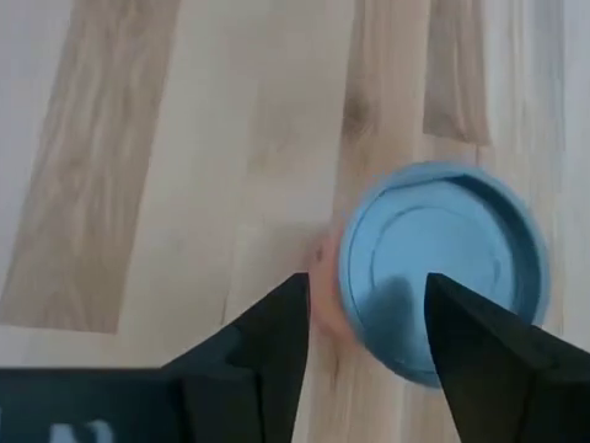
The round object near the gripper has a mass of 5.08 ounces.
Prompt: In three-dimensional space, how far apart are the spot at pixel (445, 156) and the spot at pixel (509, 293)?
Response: 10.3 centimeters

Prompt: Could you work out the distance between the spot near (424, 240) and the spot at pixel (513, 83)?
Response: 14.7 centimeters

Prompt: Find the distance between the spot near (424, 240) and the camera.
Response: 13.4 centimeters

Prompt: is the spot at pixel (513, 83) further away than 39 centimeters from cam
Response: nope

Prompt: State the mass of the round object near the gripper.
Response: The round object has a mass of 5.08 ounces.

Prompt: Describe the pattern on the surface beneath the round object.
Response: wood grain in light and dark planks

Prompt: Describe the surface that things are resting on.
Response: a light wooden surface

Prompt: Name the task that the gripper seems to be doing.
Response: reaching to grasp a round object

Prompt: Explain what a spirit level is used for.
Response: A spirit level is used to check whether a surface is perfectly horizontal or vertical.

